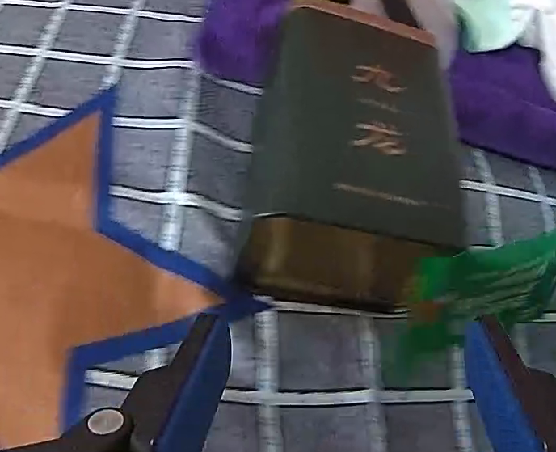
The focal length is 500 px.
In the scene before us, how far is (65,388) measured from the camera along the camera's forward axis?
161mm

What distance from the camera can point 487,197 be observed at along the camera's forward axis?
262mm

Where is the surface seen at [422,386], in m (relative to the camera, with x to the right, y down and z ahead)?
(0.059, 0.069, 0.197)

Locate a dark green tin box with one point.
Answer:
(355, 154)

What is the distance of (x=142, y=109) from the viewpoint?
22.7cm

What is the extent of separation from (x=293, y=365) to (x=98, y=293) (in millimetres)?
80

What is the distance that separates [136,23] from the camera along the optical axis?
0.25m

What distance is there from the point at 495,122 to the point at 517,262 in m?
0.12

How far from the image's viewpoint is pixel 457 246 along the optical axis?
0.16 meters

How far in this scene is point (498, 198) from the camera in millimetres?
264

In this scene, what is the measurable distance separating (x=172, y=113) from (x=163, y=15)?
7.6 centimetres

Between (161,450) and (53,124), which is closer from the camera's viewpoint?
(161,450)

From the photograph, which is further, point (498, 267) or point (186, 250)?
point (186, 250)

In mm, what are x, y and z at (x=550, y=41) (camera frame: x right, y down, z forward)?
(203, -139, 316)

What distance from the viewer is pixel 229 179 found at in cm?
22.2

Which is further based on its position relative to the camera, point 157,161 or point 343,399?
point 157,161

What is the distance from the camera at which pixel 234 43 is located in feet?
0.76

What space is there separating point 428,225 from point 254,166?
65mm
